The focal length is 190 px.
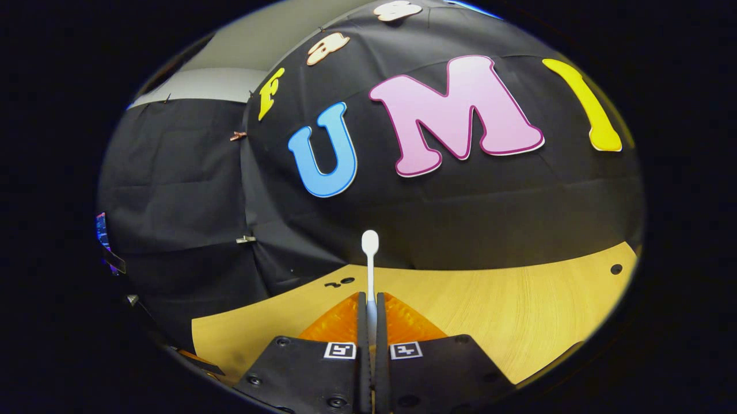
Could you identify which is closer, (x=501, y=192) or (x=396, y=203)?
(x=501, y=192)

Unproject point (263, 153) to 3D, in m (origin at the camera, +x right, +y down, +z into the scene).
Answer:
(-0.504, -0.316, 0.748)

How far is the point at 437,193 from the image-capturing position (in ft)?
1.319

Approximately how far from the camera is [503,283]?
0.999ft

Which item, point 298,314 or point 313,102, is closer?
point 298,314

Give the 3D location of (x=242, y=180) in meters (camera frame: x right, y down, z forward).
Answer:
(-0.700, -0.197, 0.849)

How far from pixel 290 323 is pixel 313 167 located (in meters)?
0.535

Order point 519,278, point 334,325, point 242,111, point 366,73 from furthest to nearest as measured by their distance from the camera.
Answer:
point 242,111 → point 366,73 → point 519,278 → point 334,325

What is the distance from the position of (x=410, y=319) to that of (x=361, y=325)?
0.030 metres

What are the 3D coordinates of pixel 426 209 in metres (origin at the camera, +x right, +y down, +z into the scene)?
(0.139, -0.007, 0.434)

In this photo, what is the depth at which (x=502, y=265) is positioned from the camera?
362 mm

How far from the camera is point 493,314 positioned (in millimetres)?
228

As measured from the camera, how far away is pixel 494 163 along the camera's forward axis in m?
0.304

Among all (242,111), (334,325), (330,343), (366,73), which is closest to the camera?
(330,343)

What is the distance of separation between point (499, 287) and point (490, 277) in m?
0.052

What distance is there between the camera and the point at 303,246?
0.768 metres

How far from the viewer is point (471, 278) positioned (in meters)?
0.384

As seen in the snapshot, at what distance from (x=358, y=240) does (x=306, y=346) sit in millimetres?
547

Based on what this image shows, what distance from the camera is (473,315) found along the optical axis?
9.82 inches

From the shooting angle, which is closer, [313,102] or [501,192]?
[501,192]

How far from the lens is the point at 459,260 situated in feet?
1.416

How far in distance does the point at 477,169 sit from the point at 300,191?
583 mm

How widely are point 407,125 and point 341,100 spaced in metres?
0.240
